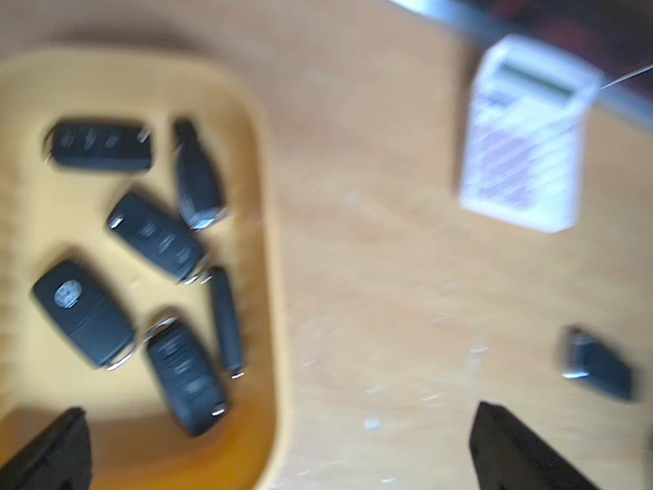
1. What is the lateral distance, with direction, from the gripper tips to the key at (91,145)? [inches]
Left 5.0 in
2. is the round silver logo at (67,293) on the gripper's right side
No
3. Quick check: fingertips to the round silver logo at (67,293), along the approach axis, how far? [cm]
13.4 cm
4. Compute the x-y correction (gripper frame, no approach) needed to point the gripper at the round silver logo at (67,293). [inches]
Left 5.1 in, down 2.8 in
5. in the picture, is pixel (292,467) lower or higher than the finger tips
Lower
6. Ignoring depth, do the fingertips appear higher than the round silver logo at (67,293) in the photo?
No
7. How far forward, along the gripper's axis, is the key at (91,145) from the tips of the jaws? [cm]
19.9 cm
